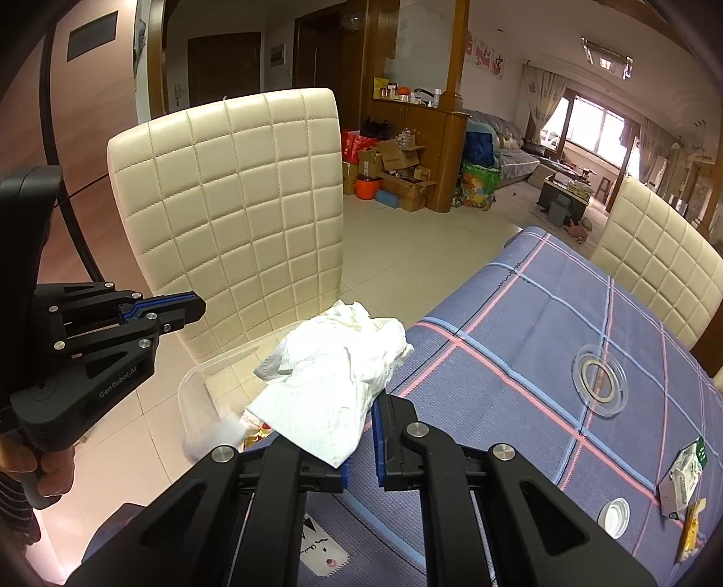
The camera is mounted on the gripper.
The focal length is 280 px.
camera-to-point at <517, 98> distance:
11.7 ft
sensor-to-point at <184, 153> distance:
0.9 ft
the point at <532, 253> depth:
1.2 ft
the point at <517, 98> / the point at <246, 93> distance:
15.7 ft
